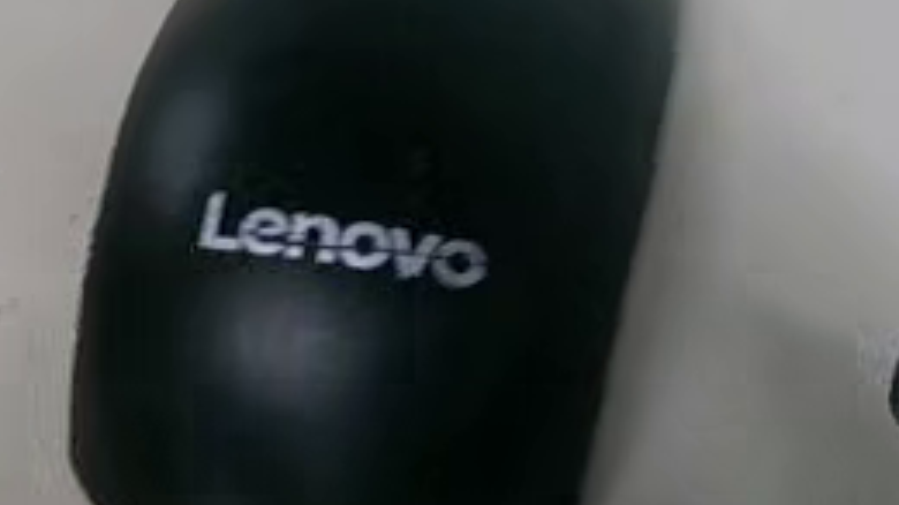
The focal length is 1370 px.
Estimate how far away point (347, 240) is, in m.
0.123
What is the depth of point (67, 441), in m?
0.137
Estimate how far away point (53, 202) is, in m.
0.158
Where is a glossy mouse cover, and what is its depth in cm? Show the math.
Location: (385, 157)
Edge pixels: (110, 175), (623, 288)
Size in the image = √((623 − 110)² + (288 − 175)²) = 525 px
Physical size ≈ 5.2 cm
Depth = focal length × physical size ÷ size in the image = 1370 × 5.2 ÷ 525 = 13.6 cm
